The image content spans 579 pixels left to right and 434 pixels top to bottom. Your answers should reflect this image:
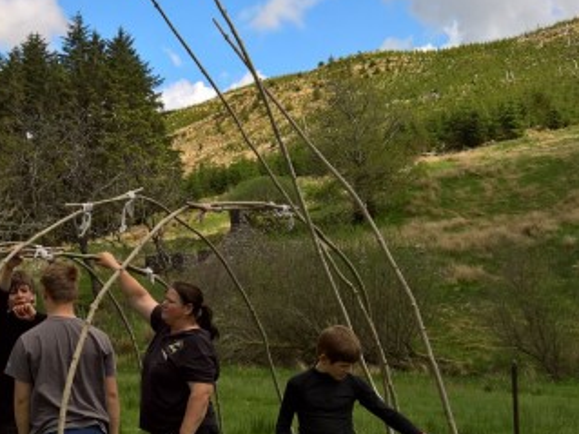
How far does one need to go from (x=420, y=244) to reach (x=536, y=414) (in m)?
21.5

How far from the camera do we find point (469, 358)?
27.5m

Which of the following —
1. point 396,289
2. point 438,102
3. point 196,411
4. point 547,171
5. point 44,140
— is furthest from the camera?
point 438,102

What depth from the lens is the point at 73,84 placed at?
42.6 m

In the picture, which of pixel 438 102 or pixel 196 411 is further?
pixel 438 102

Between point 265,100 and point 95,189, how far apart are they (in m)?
28.2

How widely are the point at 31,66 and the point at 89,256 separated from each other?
1675 inches

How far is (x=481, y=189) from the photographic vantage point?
47.4 meters

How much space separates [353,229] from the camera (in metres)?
41.2

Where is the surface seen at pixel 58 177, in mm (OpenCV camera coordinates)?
(-8129, -1472, 33828)

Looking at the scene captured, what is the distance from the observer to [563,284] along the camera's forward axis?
3497cm

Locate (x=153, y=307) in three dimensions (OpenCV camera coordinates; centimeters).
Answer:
(-91, 61, 649)

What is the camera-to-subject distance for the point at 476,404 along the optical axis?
18.1 metres

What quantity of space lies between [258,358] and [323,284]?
9.48ft

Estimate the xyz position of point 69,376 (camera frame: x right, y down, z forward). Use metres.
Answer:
(-1.19, 0.87, 5.16)

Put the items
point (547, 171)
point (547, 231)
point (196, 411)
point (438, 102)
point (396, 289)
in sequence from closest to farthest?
point (196, 411) → point (396, 289) → point (547, 231) → point (547, 171) → point (438, 102)

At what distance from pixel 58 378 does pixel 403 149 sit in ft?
128

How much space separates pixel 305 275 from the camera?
24753 millimetres

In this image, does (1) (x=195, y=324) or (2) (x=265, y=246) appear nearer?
(1) (x=195, y=324)

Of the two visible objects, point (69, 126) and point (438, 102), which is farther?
point (438, 102)

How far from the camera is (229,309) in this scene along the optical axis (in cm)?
2532

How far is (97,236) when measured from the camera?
122 ft

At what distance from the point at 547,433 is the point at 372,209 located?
3077cm
